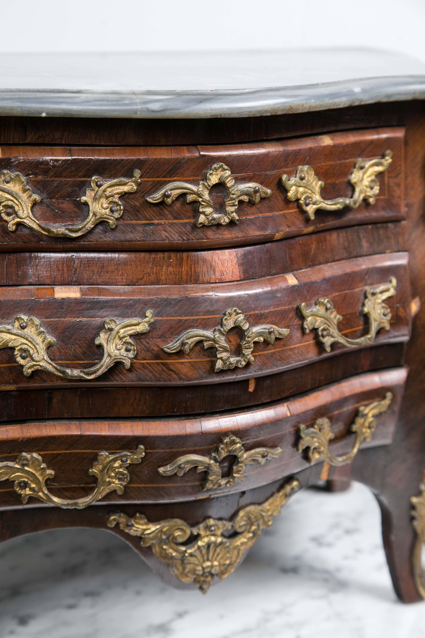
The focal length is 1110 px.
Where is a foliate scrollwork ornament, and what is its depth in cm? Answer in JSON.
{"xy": [206, 540], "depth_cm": 70.5}
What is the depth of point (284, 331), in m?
0.661
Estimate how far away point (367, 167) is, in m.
0.685
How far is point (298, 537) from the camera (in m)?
0.922
